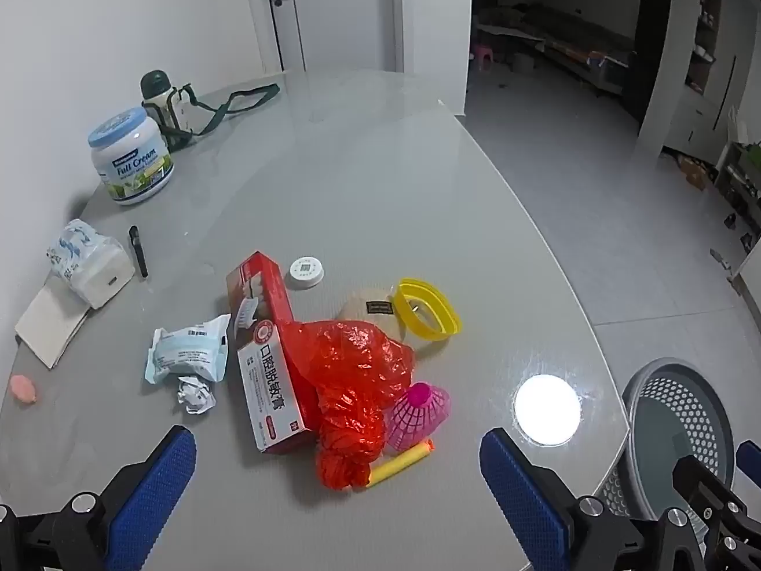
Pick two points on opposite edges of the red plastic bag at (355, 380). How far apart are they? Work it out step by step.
Actual span ≈ 10.7 cm
Edge pixels: (339, 320), (377, 459)
Span in the image = √((377 − 339)² + (459 − 320)²) = 144 px
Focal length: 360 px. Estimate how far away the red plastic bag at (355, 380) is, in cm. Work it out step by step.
Depth = focal length × actual span / span in the image = 360 × 10.7 / 144 = 26.7 cm
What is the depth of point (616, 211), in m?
1.548
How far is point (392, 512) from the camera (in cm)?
27.6
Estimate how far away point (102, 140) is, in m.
0.447
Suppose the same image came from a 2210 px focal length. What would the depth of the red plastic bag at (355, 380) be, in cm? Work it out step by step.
Depth = focal length × actual span / span in the image = 2210 × 10.7 / 144 = 164.2 cm
